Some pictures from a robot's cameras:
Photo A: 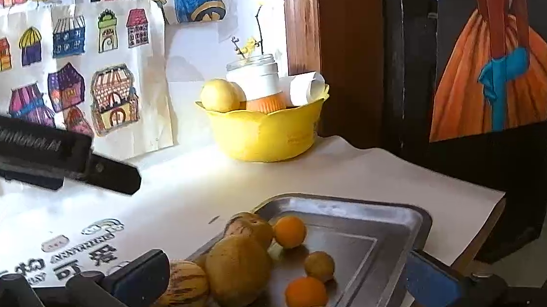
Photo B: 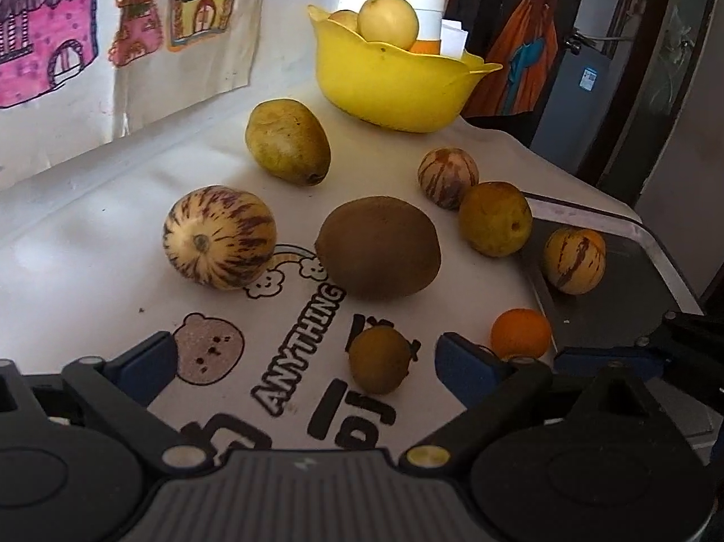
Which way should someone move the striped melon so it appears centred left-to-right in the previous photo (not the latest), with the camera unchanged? right
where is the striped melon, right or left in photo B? left
